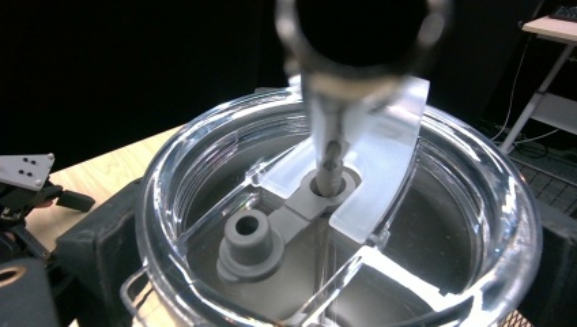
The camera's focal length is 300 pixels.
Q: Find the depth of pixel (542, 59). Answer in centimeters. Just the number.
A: 140.1
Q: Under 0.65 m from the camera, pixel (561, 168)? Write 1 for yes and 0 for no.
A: 0
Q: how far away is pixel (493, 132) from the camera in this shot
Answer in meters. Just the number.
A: 1.747
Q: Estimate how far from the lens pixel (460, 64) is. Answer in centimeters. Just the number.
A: 133.6
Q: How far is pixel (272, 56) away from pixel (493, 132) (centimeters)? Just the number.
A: 138.7
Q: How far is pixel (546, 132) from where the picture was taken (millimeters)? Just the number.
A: 1636
